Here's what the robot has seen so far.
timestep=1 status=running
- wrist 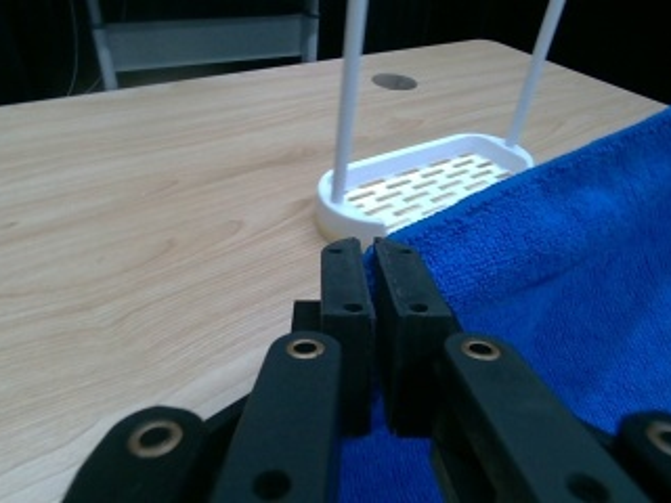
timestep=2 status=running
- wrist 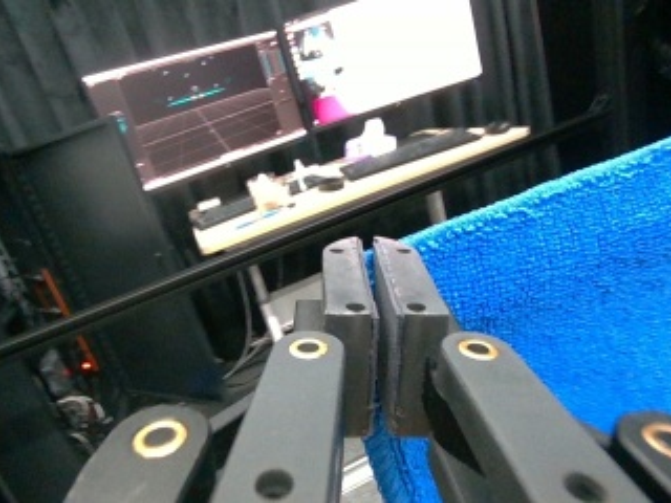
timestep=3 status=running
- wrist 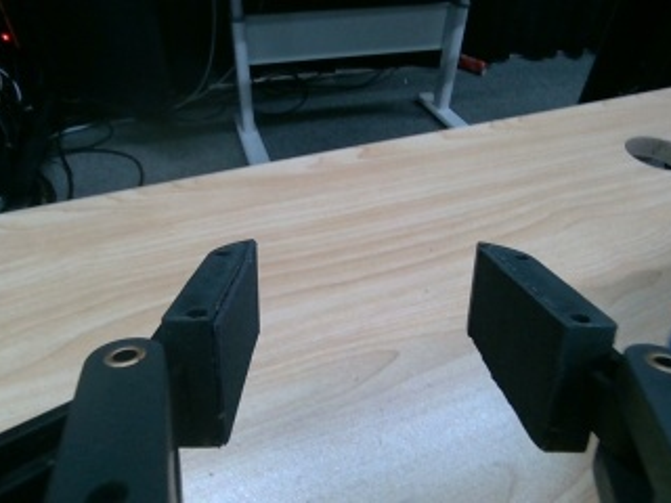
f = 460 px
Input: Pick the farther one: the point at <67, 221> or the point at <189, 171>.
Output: The point at <189, 171>
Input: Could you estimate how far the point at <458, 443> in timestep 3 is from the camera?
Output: 18.4 cm
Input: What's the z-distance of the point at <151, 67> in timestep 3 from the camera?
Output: 124.4 cm
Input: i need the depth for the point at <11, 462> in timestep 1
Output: 16.2 cm
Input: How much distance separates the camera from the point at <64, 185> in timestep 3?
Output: 133.4 cm
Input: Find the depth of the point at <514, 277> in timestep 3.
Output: 8.8 cm
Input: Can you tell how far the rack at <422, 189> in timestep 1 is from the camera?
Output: 30.7 cm
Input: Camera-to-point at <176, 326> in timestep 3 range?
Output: 7.0 cm
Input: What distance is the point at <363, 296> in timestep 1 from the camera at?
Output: 8.5 cm
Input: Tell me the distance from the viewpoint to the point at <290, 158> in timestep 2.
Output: 190.4 cm
